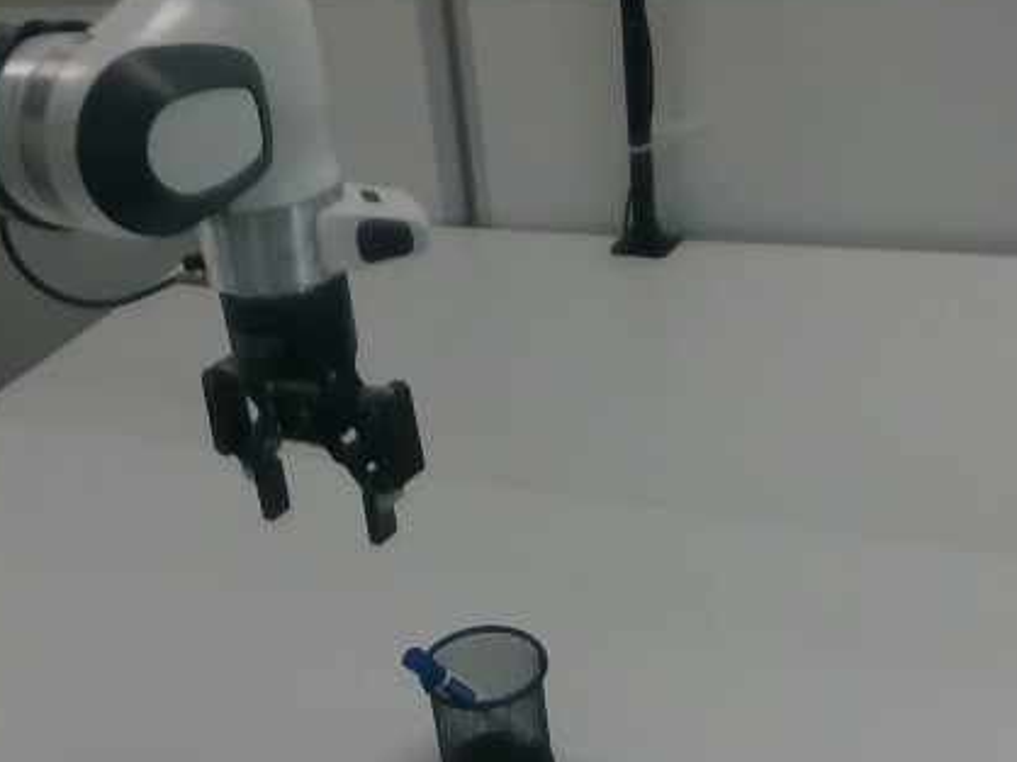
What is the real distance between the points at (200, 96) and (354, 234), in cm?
13.3
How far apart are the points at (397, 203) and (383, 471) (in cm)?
15.3
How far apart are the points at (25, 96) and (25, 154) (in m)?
0.027
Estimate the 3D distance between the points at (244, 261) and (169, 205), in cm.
8.9
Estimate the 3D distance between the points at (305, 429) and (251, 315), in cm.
8.8
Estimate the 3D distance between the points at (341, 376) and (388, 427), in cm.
4.1
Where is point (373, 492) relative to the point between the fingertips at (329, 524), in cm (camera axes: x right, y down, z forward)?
3.0, -1.8, -4.7
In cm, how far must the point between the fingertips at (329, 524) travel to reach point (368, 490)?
6.3
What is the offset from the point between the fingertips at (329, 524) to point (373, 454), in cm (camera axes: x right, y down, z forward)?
2.9, -4.2, -4.2
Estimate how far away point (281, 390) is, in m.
0.883
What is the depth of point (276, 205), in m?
0.788
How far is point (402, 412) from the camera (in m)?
0.859
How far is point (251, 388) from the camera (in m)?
0.897
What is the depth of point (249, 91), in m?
0.732
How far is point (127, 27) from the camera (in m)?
0.713
